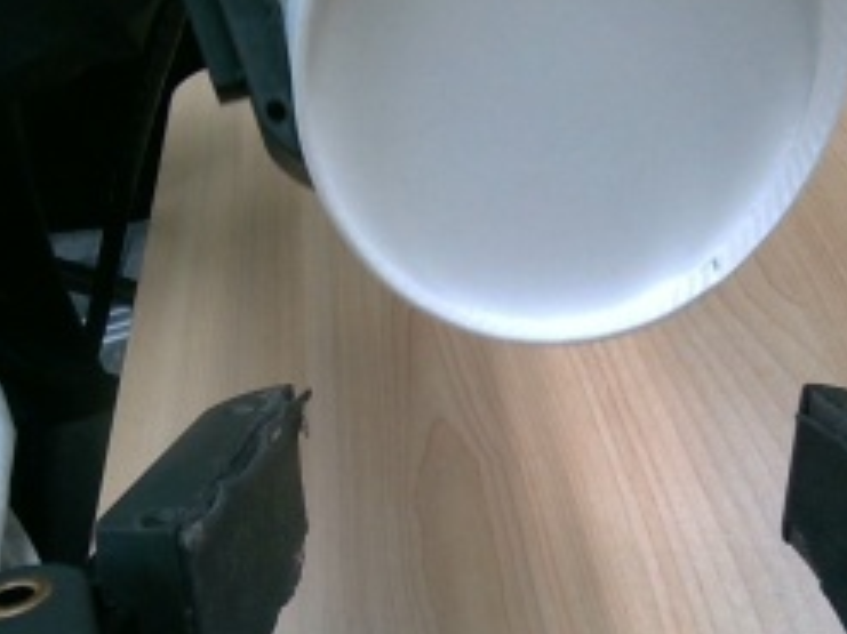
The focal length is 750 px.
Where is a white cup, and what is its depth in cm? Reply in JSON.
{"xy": [564, 131], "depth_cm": 10.5}
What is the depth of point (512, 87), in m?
0.103
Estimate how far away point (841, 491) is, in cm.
8.6
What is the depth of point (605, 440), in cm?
23.8
